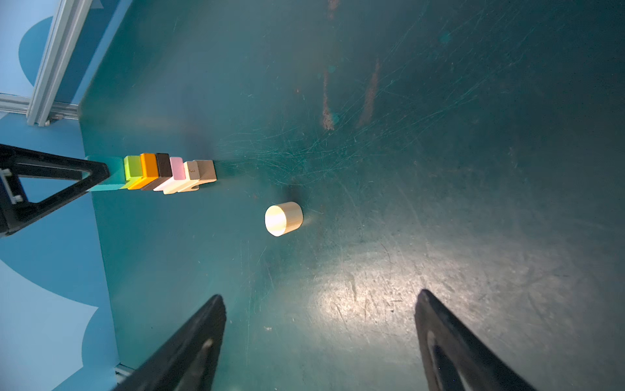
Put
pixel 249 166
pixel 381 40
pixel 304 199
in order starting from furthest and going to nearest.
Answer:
pixel 249 166 → pixel 304 199 → pixel 381 40

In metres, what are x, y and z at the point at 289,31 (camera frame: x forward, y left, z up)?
(0.244, 0.028, 0.154)

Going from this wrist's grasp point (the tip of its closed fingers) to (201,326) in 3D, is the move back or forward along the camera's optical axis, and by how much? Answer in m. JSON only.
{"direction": "back", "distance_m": 0.017}

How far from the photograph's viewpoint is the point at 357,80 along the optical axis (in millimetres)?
207

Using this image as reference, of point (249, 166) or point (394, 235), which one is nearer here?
point (394, 235)

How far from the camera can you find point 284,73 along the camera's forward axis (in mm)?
251

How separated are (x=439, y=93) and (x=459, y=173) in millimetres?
61

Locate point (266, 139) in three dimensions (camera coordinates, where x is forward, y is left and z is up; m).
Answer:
(0.271, 0.060, 0.047)

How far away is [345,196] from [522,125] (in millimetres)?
141

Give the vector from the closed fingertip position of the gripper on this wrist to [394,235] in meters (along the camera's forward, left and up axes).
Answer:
(0.103, -0.073, 0.003)

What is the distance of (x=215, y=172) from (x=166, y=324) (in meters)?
0.342

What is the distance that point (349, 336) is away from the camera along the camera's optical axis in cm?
22.7

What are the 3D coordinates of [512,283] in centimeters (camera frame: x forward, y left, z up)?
(15.6, -14.1, -7.0)

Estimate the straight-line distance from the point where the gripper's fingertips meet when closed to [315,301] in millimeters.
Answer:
172

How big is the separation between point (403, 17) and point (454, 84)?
69mm

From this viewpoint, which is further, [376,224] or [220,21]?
[220,21]

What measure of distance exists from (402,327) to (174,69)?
0.469 meters

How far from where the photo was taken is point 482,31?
0.512ft

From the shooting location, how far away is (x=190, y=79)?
0.347 meters

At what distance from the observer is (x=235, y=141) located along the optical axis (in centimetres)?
30.1

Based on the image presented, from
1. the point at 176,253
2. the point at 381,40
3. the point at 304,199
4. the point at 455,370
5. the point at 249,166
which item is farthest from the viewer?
the point at 176,253

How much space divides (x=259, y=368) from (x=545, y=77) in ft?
1.353

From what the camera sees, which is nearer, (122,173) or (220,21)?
(122,173)

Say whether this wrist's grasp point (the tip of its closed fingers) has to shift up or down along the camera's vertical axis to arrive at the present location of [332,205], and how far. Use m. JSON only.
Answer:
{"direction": "up", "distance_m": 0.026}

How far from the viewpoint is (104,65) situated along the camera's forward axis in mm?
537

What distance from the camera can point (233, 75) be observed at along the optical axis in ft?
0.971

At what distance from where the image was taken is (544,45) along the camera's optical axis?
0.140 metres
